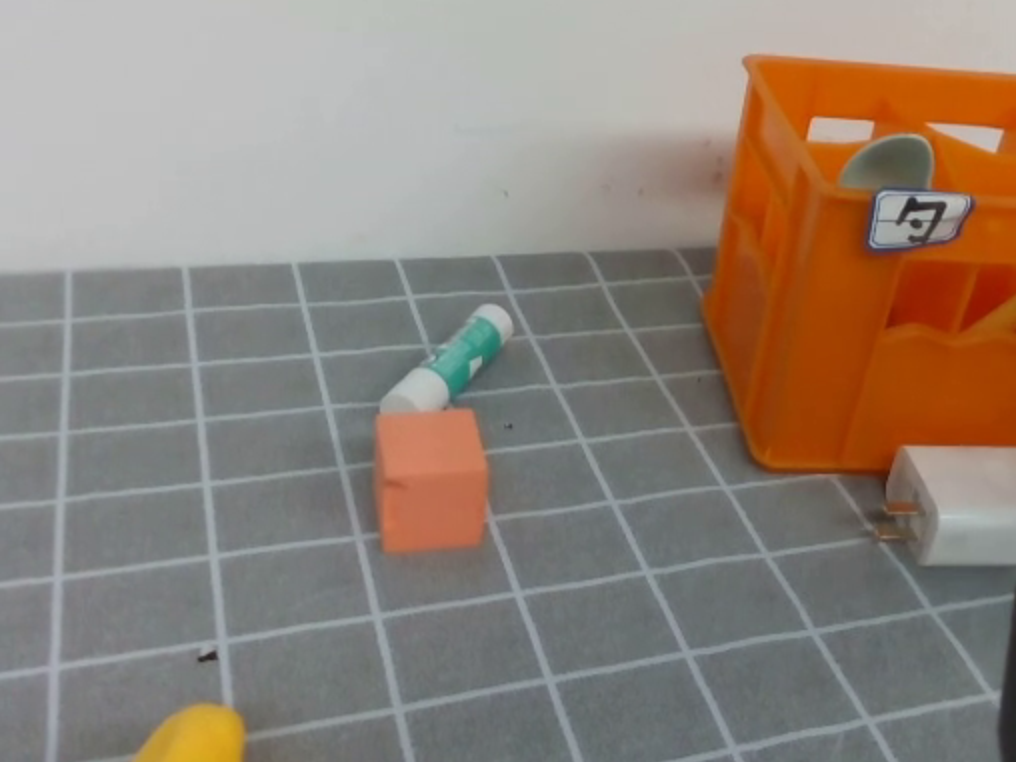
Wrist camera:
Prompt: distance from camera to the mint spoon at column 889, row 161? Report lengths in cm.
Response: 44.8 centimetres

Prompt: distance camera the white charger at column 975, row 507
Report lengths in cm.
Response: 46.1 centimetres

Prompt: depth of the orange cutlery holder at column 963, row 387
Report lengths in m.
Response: 0.495 metres

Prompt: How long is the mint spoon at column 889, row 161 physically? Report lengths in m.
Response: 0.032 metres

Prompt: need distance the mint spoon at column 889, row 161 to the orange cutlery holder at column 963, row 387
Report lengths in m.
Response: 0.105 metres

